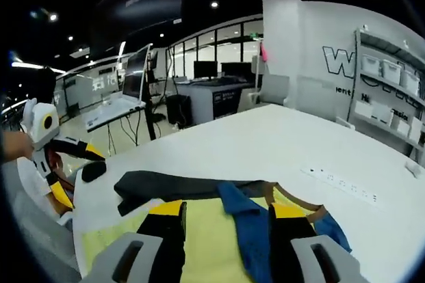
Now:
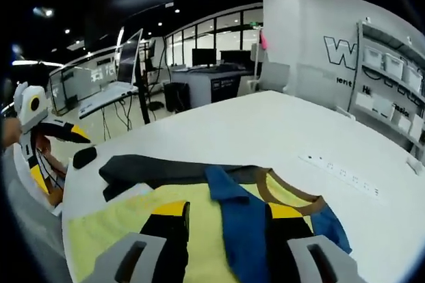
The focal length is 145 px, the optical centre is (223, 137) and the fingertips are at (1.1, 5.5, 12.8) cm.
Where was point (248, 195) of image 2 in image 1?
[258, 207]
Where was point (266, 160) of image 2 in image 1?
[270, 175]
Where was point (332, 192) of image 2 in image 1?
[333, 201]
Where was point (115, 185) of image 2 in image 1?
[130, 200]
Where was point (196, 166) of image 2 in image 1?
[209, 182]
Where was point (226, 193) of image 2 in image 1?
[238, 207]
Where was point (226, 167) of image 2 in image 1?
[237, 183]
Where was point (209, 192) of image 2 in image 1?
[223, 206]
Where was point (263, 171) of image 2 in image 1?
[269, 185]
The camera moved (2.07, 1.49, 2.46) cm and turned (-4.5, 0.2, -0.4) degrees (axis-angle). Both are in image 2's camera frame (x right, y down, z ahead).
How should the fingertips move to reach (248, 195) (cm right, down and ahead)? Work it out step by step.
Same point in image 1: (258, 207)
Lens distortion: too large to triangulate
Depth ≈ 21.8 cm
Right of the camera ≈ 4.0 cm
Down from the camera ≈ 9.3 cm
Offset = (right, down, depth) - fingertips = (4.0, 9.3, 21.8) - (1.1, 5.5, 12.8) = (2.9, 3.8, 9.0) cm
Between the fingers? no
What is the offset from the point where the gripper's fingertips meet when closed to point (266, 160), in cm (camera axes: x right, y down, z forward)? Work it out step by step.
Same point in image 1: (270, 175)
Lens distortion: small
Corrected for the turn = (270, 175) rotated by (4.5, -0.2, 0.4) degrees = (268, 163)
Disparity in y = 163 - 160 = 3 px, too small to triangulate
Depth ≈ 31.8 cm
Right of the camera ≈ 9.8 cm
Down from the camera ≈ 5.4 cm
Offset = (right, down, depth) - fingertips = (9.8, 5.4, 31.8) - (1.1, 5.5, 12.8) = (8.7, -0.1, 19.0) cm
Between the fingers? no
